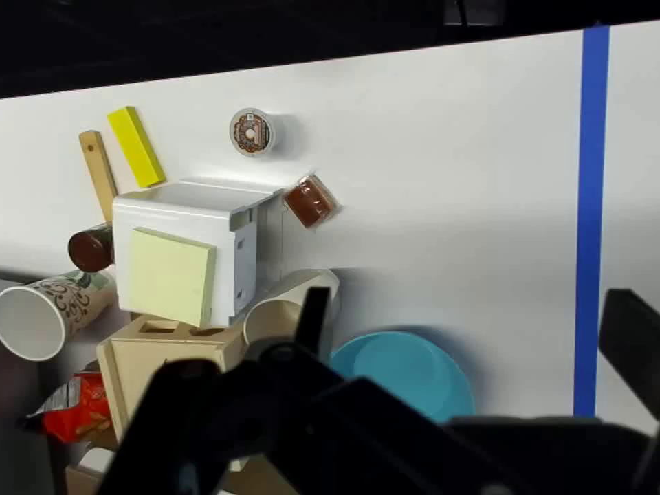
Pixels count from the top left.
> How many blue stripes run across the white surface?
There is one blue stripe.
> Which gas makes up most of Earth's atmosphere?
Nitrogen
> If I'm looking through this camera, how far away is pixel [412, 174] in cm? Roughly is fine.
54 cm
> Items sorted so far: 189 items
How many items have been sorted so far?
189 items
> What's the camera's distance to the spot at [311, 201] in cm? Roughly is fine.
57 cm
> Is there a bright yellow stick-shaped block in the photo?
Yes, there is a bright yellow block.
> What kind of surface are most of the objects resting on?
A white tabletop
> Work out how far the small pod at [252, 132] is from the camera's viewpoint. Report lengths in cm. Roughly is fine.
53 cm
